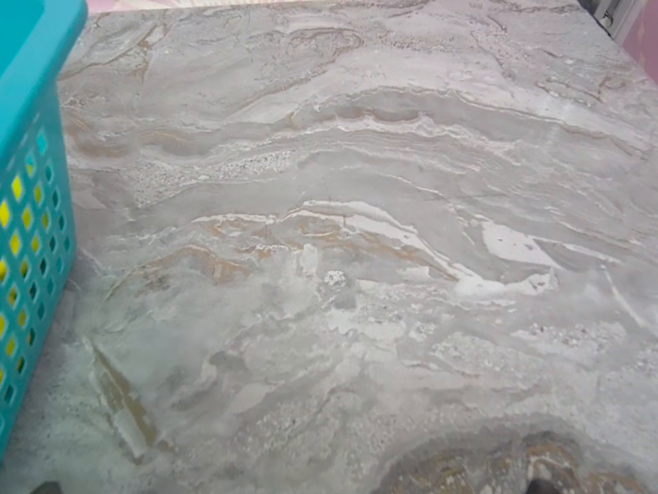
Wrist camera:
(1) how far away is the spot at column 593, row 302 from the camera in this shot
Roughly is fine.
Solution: It's 21 cm away.
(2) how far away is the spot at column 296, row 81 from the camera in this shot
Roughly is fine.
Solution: It's 30 cm away.
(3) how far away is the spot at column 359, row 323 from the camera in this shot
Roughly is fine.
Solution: It's 20 cm away.
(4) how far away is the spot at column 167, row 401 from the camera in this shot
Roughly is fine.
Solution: It's 17 cm away.
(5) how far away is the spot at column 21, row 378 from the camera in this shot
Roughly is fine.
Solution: It's 16 cm away.
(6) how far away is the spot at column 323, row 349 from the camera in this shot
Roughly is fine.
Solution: It's 19 cm away.
